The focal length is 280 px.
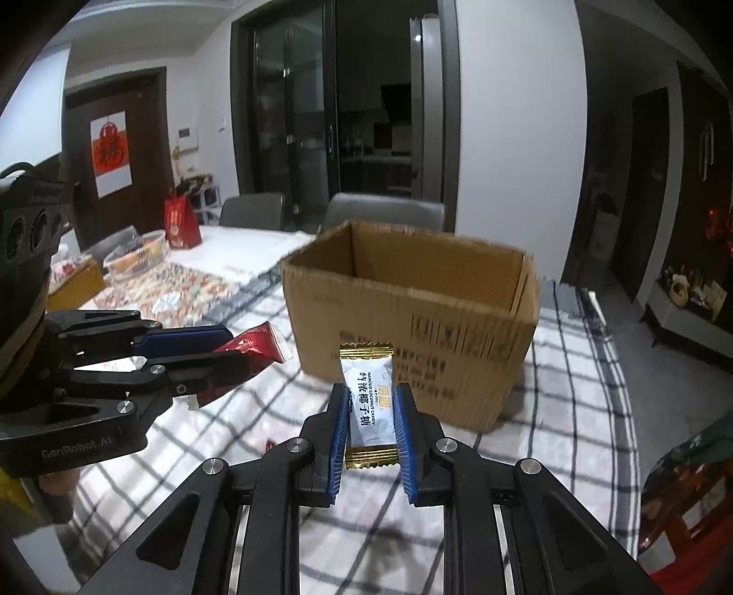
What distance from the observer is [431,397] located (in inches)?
10.21

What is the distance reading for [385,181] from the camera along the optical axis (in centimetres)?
326.4

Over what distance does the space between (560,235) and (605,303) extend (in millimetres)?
1278

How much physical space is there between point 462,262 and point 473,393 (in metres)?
0.159

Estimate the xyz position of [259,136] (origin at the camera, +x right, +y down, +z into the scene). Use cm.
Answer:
(-79.4, -128.7, 161.8)

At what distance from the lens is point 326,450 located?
79mm

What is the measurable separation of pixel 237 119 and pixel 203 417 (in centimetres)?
208.3

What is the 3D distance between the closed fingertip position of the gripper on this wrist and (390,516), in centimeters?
15.5

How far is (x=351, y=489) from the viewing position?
0.726 ft

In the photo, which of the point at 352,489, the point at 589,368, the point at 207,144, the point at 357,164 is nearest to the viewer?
the point at 352,489

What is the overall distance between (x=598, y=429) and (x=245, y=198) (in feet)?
3.771

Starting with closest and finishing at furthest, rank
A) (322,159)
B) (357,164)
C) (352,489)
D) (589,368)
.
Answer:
1. (352,489)
2. (589,368)
3. (322,159)
4. (357,164)

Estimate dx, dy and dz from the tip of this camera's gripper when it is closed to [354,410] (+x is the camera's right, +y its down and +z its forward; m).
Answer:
(-0.008, 0.004, -0.013)

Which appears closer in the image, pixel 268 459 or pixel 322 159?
pixel 268 459

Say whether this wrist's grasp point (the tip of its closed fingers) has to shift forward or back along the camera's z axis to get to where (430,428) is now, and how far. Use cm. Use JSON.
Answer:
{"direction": "back", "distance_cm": 3.8}

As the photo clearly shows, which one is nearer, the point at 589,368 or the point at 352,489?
the point at 352,489

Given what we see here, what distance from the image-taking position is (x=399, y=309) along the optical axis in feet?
0.717

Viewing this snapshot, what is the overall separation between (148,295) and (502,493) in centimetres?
77.5

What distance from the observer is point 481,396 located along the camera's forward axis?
22.9cm

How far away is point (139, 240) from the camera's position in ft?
2.369

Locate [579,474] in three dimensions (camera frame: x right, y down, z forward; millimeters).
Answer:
(219, 167, 199)

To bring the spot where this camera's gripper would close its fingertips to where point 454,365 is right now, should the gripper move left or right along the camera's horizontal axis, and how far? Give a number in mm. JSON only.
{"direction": "right", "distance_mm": 68}

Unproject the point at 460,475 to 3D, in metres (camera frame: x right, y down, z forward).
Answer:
(0.025, 0.044, 0.066)

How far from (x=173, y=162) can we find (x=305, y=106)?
1.255 meters

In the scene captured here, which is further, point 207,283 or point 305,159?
point 305,159

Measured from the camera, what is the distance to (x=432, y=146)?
1.272 m

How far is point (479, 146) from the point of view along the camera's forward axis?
1.042 metres
